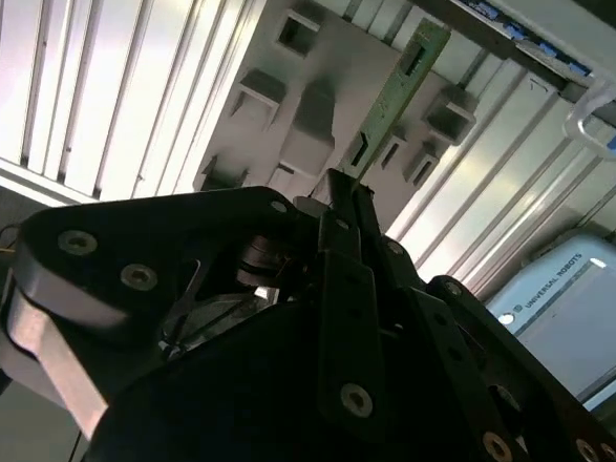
<question>Of the point at x=576, y=455 and the strip near x=404, y=83, which sits deeper in the scene? Reply in plain English.</question>
<answer>The strip near x=404, y=83 is further.</answer>
<question>is the point at x=190, y=372 more distant from the lens than the point at x=242, y=90
Return a boolean.</question>
<answer>false</answer>
<question>Camera-to-point at x=487, y=435 range? Round it. Reply in plain English.</question>
<answer>The point at x=487, y=435 sits about 7 cm away.</answer>
<question>Measure the strip near x=404, y=83 to the point at x=487, y=435, straight line. Round it. Reply in plain English.</question>
<answer>Around 13 cm, point to point.</answer>
<question>Need depth of the point at x=334, y=91 from the camera. Round it. Reply in plain English.</question>
<answer>Somewhere near 38 cm.</answer>
